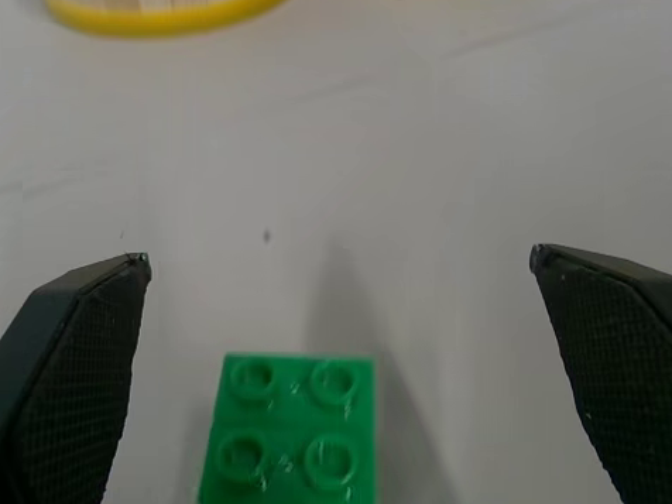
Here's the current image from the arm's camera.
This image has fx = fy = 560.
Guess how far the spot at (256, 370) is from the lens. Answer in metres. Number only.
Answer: 0.119
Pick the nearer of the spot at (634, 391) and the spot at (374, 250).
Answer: spot at (634, 391)
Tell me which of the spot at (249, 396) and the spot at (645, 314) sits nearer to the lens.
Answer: spot at (645, 314)
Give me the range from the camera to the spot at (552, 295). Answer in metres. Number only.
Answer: 0.098
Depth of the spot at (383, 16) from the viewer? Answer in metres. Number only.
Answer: 0.323
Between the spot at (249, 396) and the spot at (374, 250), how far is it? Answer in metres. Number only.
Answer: 0.087
